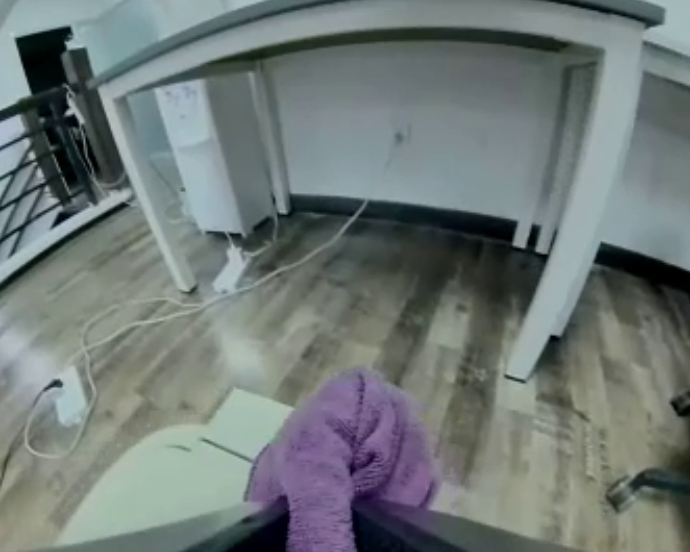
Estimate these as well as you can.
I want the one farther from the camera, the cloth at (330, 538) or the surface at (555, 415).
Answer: the surface at (555, 415)
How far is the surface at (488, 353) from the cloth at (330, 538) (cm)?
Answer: 79.6 centimeters
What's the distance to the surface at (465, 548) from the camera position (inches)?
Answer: 2.1 inches
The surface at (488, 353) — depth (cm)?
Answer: 76.5 centimeters
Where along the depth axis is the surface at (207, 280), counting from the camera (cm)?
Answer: 114.5 centimeters
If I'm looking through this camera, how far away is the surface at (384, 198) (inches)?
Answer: 55.8 inches
